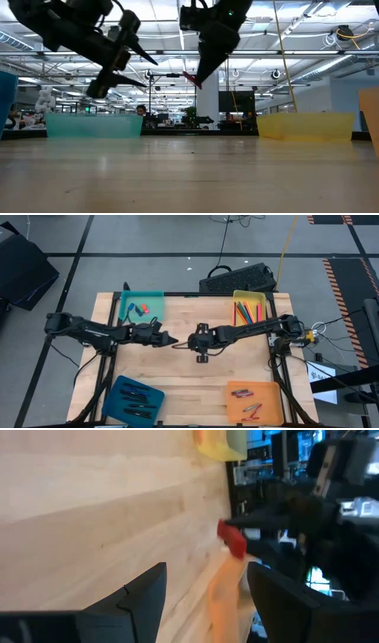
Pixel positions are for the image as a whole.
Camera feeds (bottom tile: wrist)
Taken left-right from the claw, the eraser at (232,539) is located 2.6 cm right.
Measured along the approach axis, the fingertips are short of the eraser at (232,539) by 6.1 cm.
